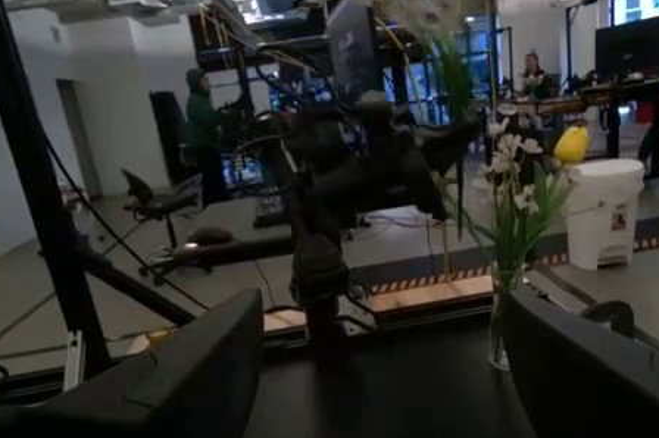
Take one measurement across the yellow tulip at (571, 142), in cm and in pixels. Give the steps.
True span ≈ 4.6 cm
Endpoints: (567, 163), (575, 127)
Span in the image = √((575 − 567)² + (163 − 127)²) = 37 px
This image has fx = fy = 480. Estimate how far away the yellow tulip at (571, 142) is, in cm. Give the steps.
Depth = focal length × true span ÷ span in the image = 480 × 4.6 ÷ 37 = 59.7 cm
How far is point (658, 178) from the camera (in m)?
4.601
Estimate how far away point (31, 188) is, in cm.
65.9
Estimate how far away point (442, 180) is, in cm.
53.5
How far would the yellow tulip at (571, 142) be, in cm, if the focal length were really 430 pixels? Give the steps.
Depth = focal length × true span ÷ span in the image = 430 × 4.6 ÷ 37 = 53.5 cm
